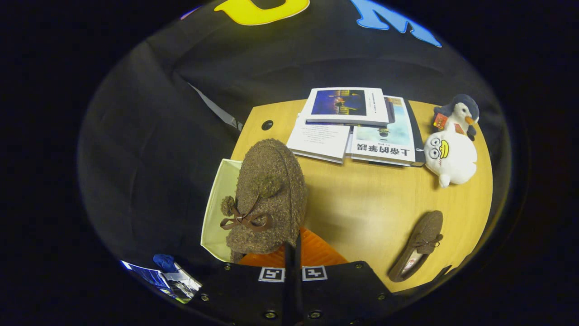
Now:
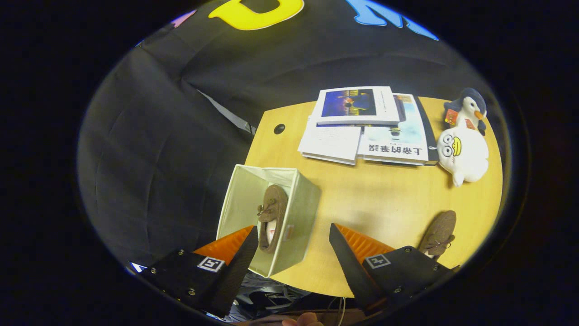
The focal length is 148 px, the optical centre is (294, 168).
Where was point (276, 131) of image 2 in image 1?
[263, 127]
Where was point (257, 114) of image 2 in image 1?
[245, 110]
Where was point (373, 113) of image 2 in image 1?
[363, 113]
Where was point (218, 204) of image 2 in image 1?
[203, 199]
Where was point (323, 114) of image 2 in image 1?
[313, 112]
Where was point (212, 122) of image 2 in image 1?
[199, 116]
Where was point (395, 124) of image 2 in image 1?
[384, 125]
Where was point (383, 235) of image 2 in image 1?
[369, 232]
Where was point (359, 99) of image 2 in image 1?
[350, 99]
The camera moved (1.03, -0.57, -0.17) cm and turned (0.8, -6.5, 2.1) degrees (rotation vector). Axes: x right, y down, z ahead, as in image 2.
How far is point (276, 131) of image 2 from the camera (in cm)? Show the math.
Match in image 1: (263, 127)
Lens distortion: too large to triangulate
Estimated depth ≈ 64.4 cm
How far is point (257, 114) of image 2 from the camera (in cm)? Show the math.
Match in image 1: (245, 110)
Lens distortion: too large to triangulate
Estimated depth ≈ 82.8 cm
